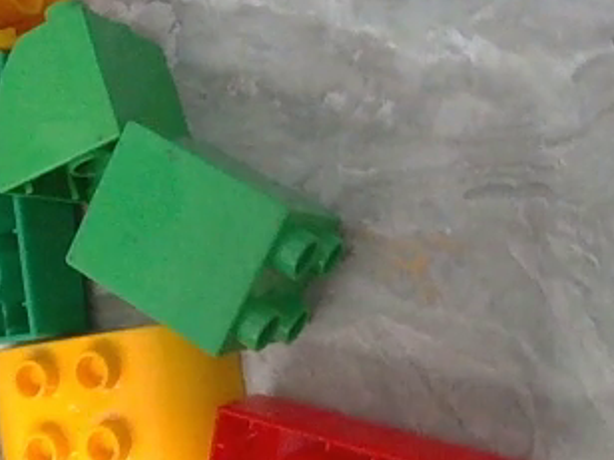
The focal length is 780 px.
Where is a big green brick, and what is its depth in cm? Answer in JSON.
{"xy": [214, 249], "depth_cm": 14.5}
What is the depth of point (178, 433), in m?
0.165
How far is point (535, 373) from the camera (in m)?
0.158
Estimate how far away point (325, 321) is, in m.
0.171
